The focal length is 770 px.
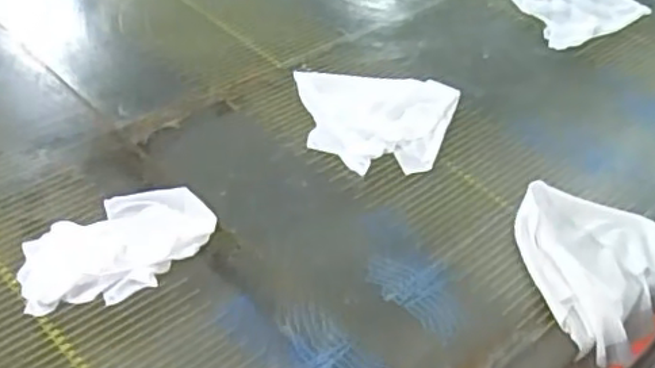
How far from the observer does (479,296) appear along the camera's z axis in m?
0.805

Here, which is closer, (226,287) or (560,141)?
(226,287)

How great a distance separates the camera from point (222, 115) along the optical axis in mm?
996

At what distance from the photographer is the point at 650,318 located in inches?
32.56

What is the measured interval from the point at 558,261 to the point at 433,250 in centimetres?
13.3

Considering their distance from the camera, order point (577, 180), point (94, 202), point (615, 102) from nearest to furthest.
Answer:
point (94, 202) → point (577, 180) → point (615, 102)

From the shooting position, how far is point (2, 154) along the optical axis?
91.2 cm

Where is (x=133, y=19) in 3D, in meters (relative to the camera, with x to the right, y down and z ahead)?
(-0.295, -0.249, 1.165)

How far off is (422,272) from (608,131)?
1.306ft

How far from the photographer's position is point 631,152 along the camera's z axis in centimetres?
101.2

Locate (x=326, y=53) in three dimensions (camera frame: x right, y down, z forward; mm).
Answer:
(-1, -193, 1133)

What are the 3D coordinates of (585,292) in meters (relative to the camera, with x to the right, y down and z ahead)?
(0.269, 0.114, 0.798)

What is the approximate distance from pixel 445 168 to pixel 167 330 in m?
0.405

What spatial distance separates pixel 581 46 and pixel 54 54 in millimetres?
785

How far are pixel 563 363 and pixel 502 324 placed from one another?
0.226 feet

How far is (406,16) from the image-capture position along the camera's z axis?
48.47 inches

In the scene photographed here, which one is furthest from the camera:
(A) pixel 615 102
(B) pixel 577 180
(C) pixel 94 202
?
(A) pixel 615 102

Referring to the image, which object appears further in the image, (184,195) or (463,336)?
(184,195)

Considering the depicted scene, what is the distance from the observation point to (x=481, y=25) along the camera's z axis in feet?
4.017

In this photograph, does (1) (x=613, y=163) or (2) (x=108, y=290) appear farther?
(1) (x=613, y=163)

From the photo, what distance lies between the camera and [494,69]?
1135 millimetres

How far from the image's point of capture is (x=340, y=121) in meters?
0.983

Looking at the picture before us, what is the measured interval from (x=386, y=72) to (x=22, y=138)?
499 millimetres
